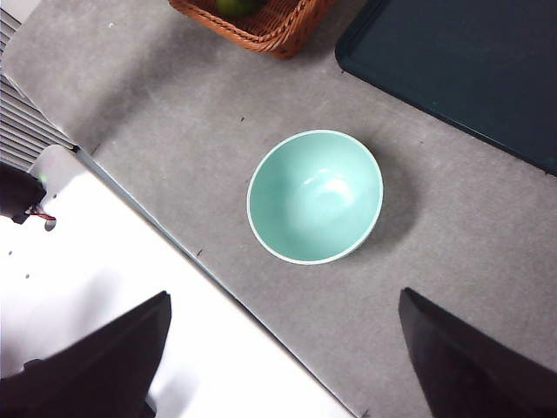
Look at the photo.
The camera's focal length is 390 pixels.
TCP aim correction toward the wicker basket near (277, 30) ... Left 8 millimetres, then up 94 millimetres
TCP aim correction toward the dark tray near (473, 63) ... Right 177 millimetres, then up 65 millimetres
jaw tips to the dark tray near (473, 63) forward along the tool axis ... 293 millimetres
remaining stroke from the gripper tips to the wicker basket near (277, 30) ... 324 millimetres
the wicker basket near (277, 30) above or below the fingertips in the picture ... Above
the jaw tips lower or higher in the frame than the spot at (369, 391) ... Higher
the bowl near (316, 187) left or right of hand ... Right
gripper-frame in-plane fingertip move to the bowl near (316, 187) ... Right 31 millimetres, then down 51 millimetres
